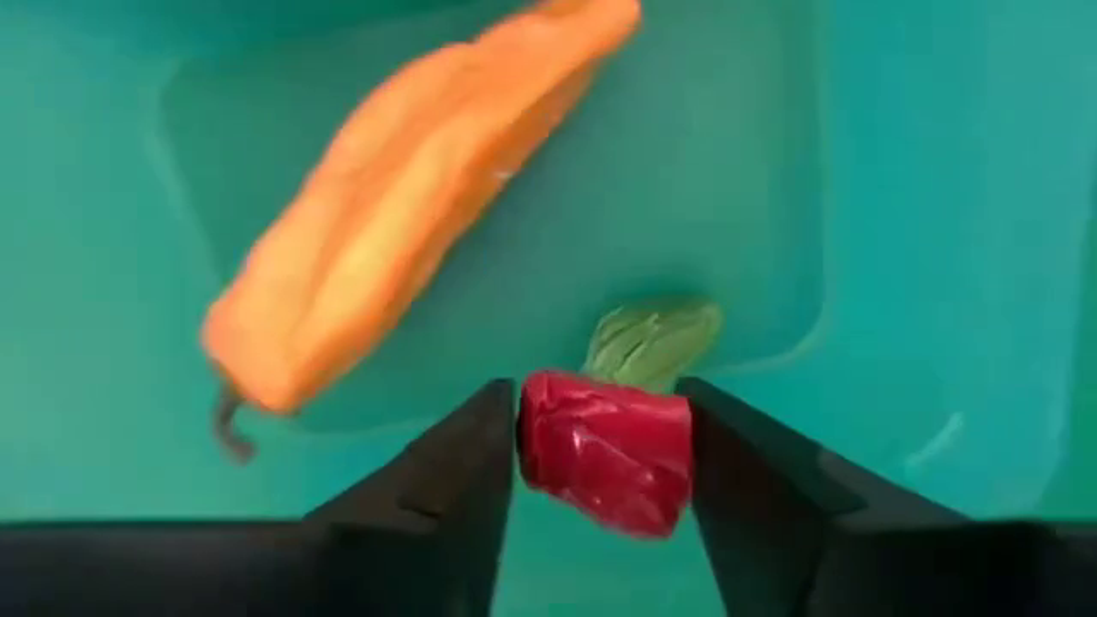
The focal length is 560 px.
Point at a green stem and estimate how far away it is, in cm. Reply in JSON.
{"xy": [648, 340], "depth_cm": 15.4}
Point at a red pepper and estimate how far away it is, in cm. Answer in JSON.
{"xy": [604, 449], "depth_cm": 9.3}
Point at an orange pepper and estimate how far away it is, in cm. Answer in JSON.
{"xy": [412, 189], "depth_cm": 11.7}
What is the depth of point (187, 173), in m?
0.159
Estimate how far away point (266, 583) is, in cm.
3.7
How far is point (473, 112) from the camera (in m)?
0.118
